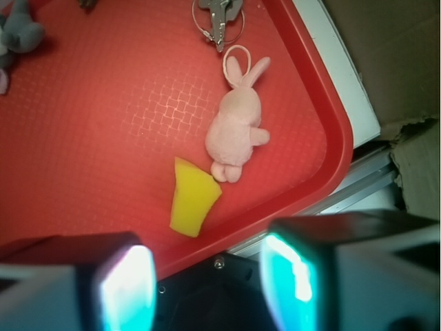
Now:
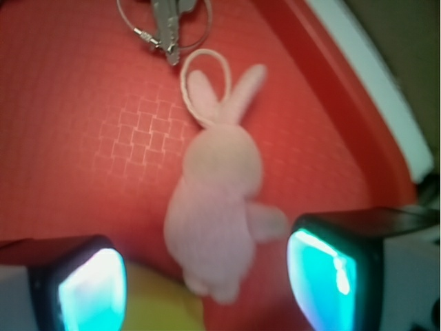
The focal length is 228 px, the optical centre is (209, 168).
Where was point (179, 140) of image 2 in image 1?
[217, 95]
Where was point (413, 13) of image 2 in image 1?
[370, 31]
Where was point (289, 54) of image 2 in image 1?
[288, 51]
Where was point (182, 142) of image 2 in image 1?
[219, 96]
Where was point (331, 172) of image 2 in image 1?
[304, 126]
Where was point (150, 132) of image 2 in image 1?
[201, 89]
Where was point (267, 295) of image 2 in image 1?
[256, 193]
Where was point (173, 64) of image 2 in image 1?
[219, 51]
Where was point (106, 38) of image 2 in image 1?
[181, 30]
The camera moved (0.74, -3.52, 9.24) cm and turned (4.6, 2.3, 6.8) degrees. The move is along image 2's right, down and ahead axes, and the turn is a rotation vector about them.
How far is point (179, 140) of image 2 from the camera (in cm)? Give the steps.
Same point in image 1: (217, 95)
Lens distortion: small
With the camera's turn undone = (217, 95) rotated by (-4.6, -2.3, -6.8) degrees = (200, 115)
Parallax in y = 115 - 140 = -25 px
Pixels from centre = 115 - 168 = -53 px
Depth = (focal length * move down - pixels from centre * move ahead) / parallax = (228 * (-3.52) - (-53) * 9.24) / (-25) = (-802.56 - (-489.72)) / (-25) = -312.84 / (-25) = 12.5 cm
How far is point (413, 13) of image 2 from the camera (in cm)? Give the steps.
Same point in image 1: (370, 31)
Lens distortion: too large to triangulate
Depth by eye ≈ 10.5 cm
